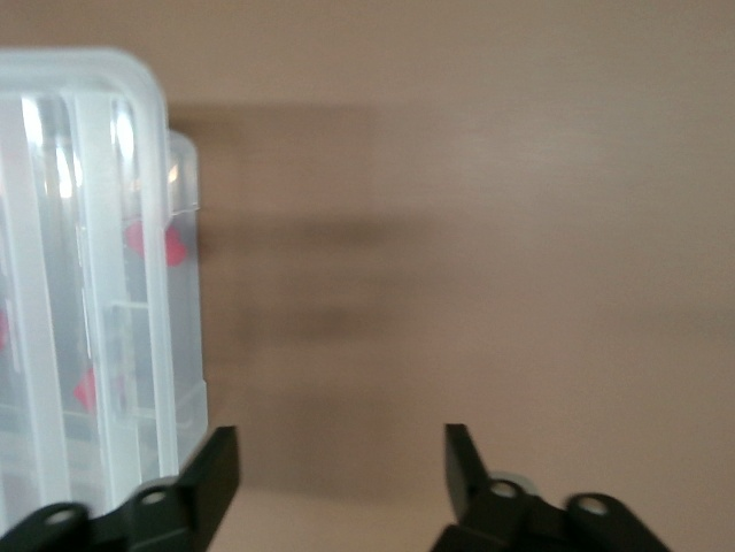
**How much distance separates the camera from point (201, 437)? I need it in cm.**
48.9

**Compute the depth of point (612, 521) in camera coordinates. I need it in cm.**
9.5

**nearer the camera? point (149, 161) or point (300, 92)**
point (149, 161)

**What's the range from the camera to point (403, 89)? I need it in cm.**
40.4

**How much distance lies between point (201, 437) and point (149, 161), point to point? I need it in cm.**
33.0

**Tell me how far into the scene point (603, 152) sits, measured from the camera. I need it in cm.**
38.8

